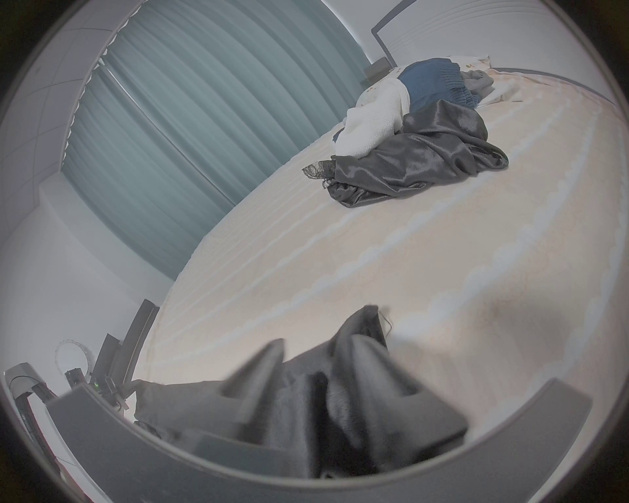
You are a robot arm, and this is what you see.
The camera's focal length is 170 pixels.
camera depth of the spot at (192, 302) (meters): 0.417
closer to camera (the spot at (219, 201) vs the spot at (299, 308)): spot at (299, 308)
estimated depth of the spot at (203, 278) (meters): 0.483
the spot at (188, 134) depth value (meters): 1.056
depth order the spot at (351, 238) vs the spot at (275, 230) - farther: spot at (275, 230)
